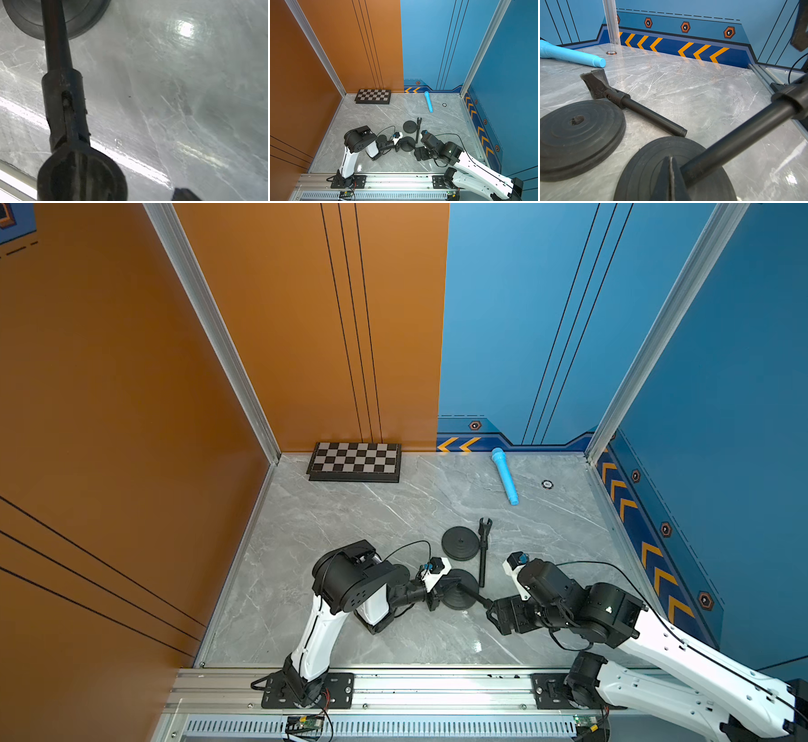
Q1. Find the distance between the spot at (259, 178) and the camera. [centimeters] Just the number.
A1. 24.0

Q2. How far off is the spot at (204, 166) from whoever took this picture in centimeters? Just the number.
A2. 23.8

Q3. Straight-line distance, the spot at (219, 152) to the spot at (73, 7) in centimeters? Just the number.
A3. 16.6

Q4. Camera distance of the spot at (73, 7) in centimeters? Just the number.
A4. 19.8

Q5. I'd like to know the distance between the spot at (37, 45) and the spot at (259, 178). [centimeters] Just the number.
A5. 21.4

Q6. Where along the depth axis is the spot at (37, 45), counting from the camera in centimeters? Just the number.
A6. 22.1

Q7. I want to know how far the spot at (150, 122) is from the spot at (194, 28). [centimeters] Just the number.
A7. 8.4

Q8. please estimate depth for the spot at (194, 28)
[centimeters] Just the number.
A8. 22.2

